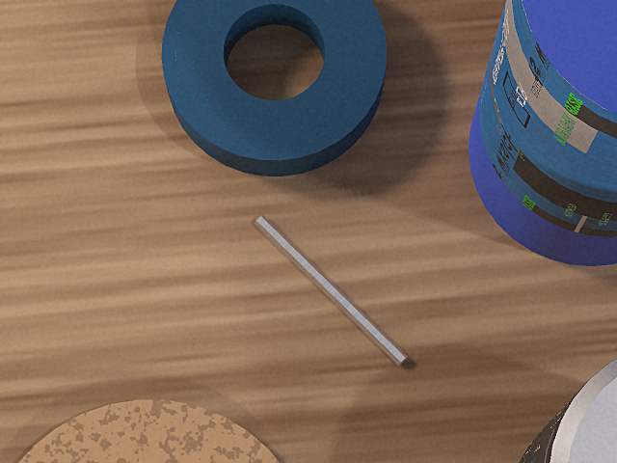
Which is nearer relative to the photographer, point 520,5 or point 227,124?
point 520,5

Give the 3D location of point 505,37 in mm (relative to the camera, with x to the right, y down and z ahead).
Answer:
(51, -50, 474)

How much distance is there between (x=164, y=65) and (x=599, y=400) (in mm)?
191

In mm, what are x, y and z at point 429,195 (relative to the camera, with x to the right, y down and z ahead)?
(39, -12, 583)

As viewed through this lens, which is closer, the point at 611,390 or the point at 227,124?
the point at 611,390

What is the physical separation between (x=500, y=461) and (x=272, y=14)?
159 mm

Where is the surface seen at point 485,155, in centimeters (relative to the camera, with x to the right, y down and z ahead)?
(5.3, -2.3, 54.9)

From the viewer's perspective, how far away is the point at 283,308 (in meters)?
0.57

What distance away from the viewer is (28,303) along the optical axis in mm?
575

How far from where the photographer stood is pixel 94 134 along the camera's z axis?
1.930ft

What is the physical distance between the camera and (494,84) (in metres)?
0.51

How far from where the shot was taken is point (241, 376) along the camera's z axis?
22.43 inches

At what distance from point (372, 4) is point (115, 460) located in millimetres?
164

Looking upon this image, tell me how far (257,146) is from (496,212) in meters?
0.08

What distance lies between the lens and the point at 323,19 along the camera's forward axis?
1.894 ft

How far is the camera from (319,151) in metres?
0.57

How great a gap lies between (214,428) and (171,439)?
0.01m

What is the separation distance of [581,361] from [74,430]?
0.16m

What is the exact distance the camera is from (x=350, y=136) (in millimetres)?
574

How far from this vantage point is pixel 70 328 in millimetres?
573

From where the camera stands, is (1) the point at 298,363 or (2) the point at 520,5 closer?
(2) the point at 520,5
